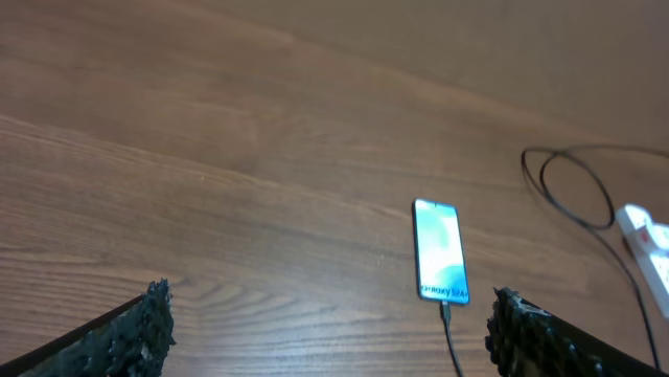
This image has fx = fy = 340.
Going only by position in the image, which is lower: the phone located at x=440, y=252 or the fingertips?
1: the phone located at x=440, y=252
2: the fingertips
2: the fingertips
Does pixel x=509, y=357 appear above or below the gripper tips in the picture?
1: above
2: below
2: below
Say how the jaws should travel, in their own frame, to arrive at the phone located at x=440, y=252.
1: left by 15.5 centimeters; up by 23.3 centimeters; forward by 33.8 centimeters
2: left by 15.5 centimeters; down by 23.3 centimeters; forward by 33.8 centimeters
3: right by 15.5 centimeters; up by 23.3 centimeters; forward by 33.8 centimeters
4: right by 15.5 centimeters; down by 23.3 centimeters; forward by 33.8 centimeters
4: right by 15.5 centimeters; down by 23.3 centimeters; forward by 33.8 centimeters
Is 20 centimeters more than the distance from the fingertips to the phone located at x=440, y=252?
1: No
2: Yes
1: No
